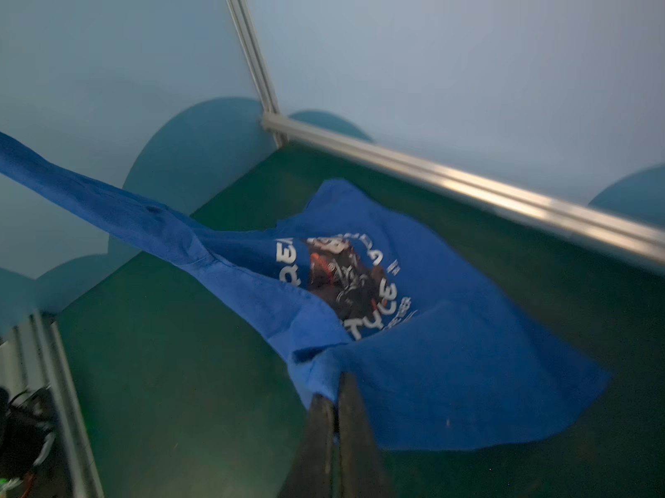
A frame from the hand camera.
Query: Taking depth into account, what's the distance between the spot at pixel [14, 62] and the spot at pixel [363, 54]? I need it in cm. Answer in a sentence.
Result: Measured in 3D, the distance from the spot at pixel [14, 62] to the spot at pixel [363, 54] is 59.1 centimeters.
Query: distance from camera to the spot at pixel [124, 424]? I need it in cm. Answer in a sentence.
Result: By my estimate, the spot at pixel [124, 424] is 44.9 centimeters from the camera.
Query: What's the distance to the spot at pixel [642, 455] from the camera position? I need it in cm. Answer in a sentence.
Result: Looking through the camera, the spot at pixel [642, 455] is about 32.5 centimeters away.
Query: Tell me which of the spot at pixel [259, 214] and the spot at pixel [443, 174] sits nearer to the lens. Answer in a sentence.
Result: Between the spot at pixel [443, 174] and the spot at pixel [259, 214], the nearer to the camera turns out to be the spot at pixel [443, 174].
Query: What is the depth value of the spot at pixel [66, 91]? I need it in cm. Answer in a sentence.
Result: From the viewpoint of this photo, the spot at pixel [66, 91] is 50.1 centimeters away.
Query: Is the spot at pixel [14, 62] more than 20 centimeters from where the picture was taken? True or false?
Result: true
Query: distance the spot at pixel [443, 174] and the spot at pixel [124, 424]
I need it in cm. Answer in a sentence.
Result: The spot at pixel [124, 424] lies at a distance from the spot at pixel [443, 174] of about 67.6 centimeters.
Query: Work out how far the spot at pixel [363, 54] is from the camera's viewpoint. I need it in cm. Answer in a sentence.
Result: The distance between the camera and the spot at pixel [363, 54] comes out to 49.8 centimeters.
